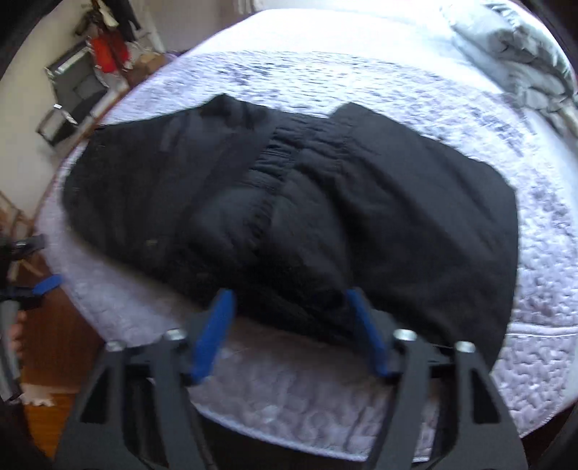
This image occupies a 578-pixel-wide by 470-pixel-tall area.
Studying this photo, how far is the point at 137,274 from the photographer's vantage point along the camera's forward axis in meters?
0.216

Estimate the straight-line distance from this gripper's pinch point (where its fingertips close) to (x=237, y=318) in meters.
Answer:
0.089

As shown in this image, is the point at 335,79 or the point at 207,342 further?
the point at 335,79

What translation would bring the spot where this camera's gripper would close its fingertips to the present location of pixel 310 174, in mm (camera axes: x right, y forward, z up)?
(13, 21, 80)

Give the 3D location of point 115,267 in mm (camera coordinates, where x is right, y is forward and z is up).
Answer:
(-228, 222, -39)

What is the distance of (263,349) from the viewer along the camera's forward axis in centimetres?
17.9

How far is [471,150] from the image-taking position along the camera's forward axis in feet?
0.824

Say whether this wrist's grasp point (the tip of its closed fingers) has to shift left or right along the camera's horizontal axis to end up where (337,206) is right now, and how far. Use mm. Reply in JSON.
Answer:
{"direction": "right", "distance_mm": 31}

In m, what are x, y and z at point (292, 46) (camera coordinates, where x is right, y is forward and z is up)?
(0.007, 0.534, 0.633)

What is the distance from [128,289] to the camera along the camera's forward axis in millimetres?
208

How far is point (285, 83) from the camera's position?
37.8cm

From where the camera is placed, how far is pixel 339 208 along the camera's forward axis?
0.145 m

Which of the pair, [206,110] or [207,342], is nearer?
[207,342]

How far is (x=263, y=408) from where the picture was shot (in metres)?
0.155

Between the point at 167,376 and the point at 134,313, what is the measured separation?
0.669ft

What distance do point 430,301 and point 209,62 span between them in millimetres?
797

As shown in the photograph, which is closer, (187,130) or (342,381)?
(342,381)

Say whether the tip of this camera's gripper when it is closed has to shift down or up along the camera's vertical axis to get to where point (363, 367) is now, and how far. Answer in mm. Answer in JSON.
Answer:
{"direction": "down", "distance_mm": 78}

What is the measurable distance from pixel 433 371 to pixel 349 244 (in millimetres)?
99

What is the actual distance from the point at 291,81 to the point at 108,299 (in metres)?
0.501

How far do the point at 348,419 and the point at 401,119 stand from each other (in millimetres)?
407

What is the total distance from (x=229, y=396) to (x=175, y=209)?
18.4cm

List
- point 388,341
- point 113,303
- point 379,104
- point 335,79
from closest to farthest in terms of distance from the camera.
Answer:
point 388,341, point 113,303, point 379,104, point 335,79

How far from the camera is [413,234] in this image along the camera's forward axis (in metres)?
0.134

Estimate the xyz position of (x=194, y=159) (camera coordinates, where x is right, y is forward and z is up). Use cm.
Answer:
(-9.7, 20.2, 7.9)

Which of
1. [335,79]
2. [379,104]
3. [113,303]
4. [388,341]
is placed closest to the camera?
[388,341]

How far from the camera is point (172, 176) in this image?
202 mm
